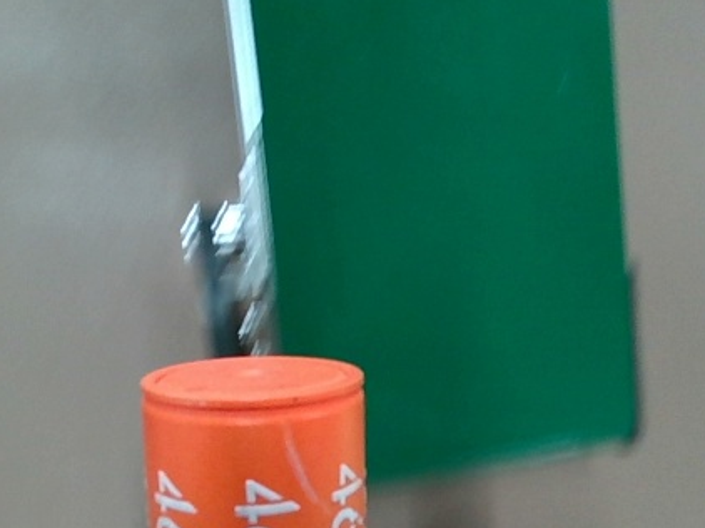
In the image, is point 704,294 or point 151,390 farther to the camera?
point 704,294

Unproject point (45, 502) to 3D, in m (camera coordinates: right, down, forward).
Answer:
(-0.143, 0.111, 0.284)

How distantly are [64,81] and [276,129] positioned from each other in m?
0.117

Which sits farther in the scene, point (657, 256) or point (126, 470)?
point (657, 256)

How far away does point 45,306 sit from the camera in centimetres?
28.7

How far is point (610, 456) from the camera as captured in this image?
1.165 ft

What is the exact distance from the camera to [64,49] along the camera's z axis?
0.292m

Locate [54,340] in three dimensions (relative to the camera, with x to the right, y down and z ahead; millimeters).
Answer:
(-137, 35, 287)

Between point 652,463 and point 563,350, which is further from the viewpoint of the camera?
point 652,463

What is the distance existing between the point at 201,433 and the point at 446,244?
168 mm

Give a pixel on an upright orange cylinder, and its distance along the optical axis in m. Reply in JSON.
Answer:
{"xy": [254, 525], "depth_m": 0.108}

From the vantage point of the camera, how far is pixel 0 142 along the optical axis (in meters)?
0.284

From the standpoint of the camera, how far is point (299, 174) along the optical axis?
0.247 meters

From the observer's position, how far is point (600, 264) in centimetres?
27.4

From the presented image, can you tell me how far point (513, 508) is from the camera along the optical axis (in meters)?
0.341

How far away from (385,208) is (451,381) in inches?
2.92

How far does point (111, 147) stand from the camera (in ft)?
0.971

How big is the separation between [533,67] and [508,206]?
0.055 metres
